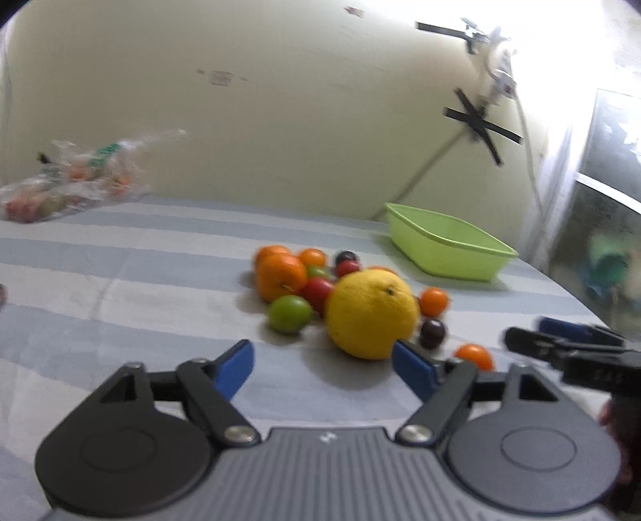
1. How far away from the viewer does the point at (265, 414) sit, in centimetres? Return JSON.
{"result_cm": 15.1}
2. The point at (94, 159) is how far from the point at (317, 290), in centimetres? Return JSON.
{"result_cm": 43.2}
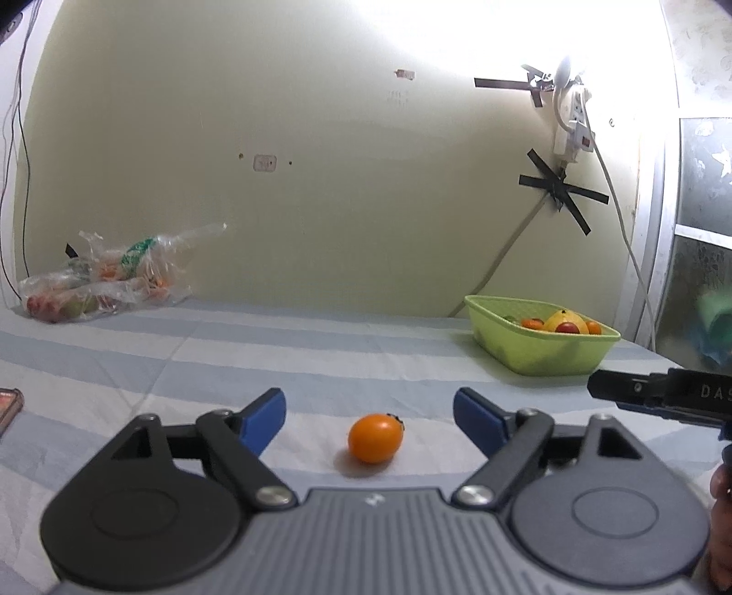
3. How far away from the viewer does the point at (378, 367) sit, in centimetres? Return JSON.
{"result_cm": 32.6}
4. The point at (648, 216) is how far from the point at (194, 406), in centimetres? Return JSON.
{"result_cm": 83.9}
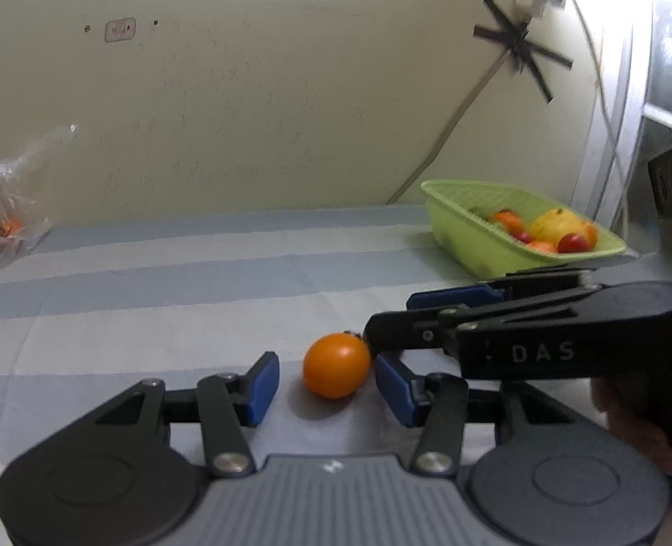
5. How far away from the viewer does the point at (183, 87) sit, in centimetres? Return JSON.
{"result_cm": 28.7}
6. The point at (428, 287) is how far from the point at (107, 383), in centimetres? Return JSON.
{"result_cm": 22.4}
